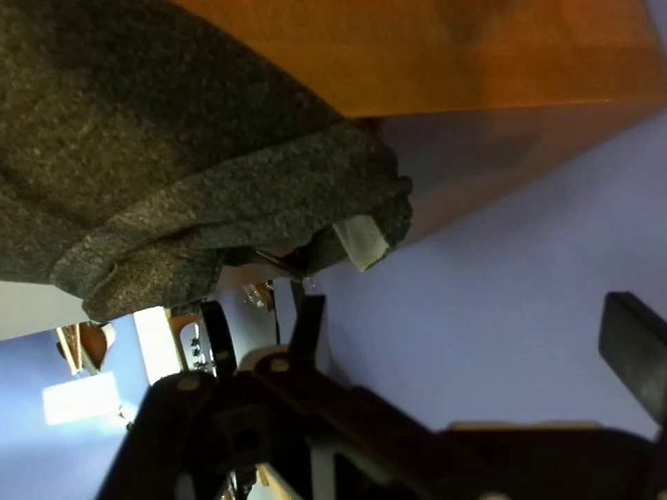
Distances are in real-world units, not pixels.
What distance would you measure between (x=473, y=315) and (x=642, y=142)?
0.241 meters

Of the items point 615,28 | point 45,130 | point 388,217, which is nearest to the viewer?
point 45,130

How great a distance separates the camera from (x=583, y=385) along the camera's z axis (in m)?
0.402

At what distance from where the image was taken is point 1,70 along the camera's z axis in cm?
13.0

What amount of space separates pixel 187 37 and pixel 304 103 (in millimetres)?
44

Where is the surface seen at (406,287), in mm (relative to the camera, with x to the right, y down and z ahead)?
(88, 46, 612)

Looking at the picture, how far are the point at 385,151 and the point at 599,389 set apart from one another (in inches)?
12.08

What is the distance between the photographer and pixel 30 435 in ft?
12.041

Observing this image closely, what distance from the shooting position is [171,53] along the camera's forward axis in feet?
0.481

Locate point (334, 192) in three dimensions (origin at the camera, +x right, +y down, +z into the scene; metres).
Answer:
(0.001, -0.021, 0.184)

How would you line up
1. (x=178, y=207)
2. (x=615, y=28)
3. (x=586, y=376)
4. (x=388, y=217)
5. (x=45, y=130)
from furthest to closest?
1. (x=586, y=376)
2. (x=615, y=28)
3. (x=388, y=217)
4. (x=178, y=207)
5. (x=45, y=130)

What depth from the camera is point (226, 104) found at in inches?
6.38

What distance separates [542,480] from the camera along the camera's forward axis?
0.263ft

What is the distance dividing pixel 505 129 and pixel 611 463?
0.684ft

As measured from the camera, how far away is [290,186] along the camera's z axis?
179 mm

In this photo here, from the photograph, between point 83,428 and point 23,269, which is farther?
point 83,428

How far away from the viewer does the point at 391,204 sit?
20.1 centimetres

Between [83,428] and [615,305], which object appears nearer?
[615,305]

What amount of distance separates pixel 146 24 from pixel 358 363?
2.195 ft

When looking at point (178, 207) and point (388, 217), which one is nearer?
point (178, 207)

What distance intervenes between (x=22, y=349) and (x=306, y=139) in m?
4.321

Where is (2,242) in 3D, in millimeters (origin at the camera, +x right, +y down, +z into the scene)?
(-105, -2, 170)

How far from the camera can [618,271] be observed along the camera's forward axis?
13.96 inches
